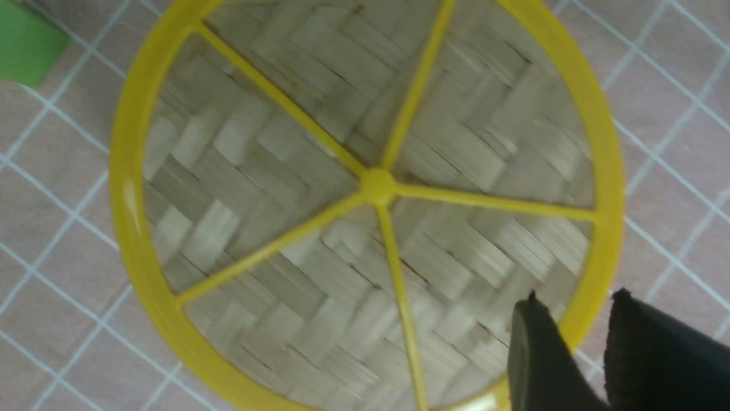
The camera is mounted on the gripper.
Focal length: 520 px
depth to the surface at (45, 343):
0.297 metres
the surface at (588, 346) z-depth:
0.311 metres
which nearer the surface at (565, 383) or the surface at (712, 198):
The surface at (565, 383)
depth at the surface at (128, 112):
0.228 metres
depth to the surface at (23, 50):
0.270 metres
